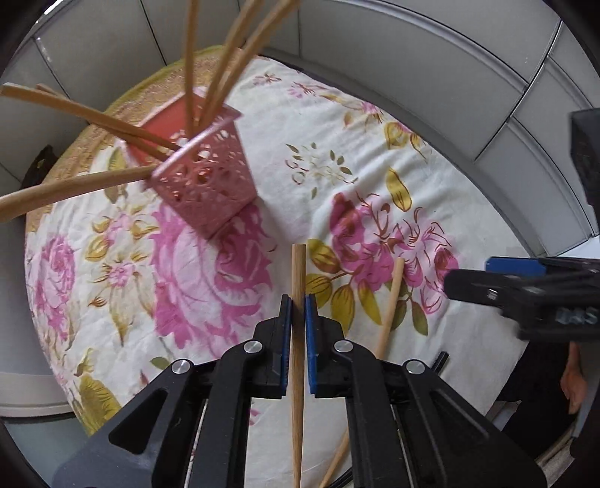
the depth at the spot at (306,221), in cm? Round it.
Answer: 21 centimeters.
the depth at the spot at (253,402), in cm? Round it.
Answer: 16 centimeters.
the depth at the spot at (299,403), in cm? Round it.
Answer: 13 centimeters.
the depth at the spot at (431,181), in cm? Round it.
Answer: 22 centimeters.
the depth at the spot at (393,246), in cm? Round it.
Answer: 20 centimeters.
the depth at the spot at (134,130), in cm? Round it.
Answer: 12 centimeters.
